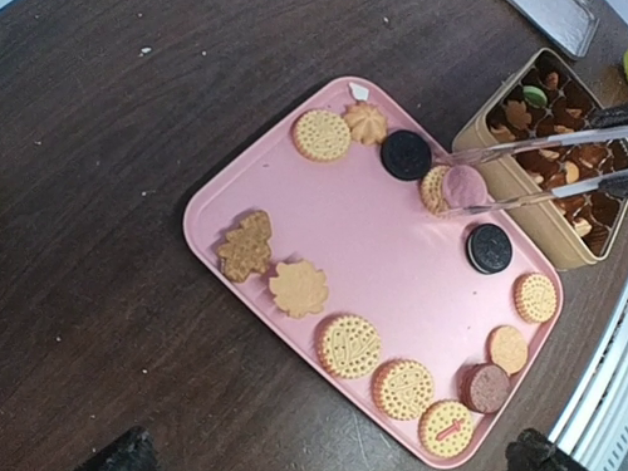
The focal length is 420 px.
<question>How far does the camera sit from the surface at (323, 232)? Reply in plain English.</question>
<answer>The camera is separated from the surface at (323, 232) by 333 mm.</answer>
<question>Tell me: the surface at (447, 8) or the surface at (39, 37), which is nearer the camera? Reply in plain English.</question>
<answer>Of the two, the surface at (447, 8) and the surface at (39, 37), the one nearest the camera is the surface at (39, 37).</answer>
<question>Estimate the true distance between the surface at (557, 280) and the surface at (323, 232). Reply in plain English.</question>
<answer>In the real scene, the surface at (557, 280) and the surface at (323, 232) are separated by 235 mm, point to point.</answer>
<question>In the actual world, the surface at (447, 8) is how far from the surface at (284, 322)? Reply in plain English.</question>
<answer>Between the surface at (447, 8) and the surface at (284, 322), the distance is 411 mm.</answer>
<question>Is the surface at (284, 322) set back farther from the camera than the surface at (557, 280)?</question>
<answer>no</answer>
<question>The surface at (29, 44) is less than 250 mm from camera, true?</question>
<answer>no</answer>
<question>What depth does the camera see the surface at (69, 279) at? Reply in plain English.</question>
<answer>The range from the camera to the surface at (69, 279) is 283 mm.</answer>
